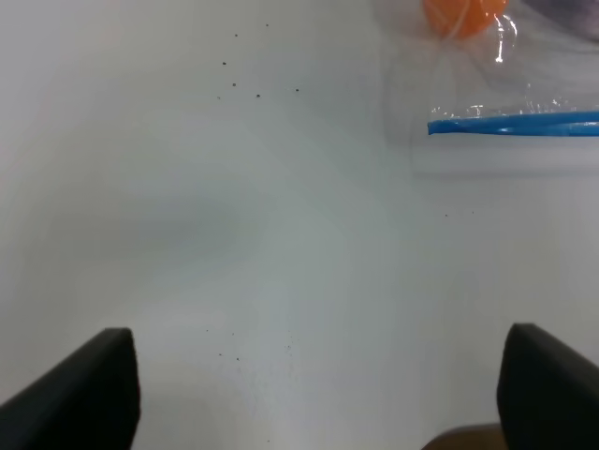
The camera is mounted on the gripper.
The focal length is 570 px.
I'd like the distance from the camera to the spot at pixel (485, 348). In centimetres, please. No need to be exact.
Approx. 37 cm
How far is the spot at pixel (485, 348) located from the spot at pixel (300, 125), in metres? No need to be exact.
Approx. 0.23 m
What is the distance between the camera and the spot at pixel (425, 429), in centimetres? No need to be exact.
Approx. 34 cm
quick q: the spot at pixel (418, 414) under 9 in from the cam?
No
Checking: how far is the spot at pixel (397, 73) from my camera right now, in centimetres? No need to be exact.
Approx. 51 cm
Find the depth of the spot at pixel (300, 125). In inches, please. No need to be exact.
Approx. 19 in
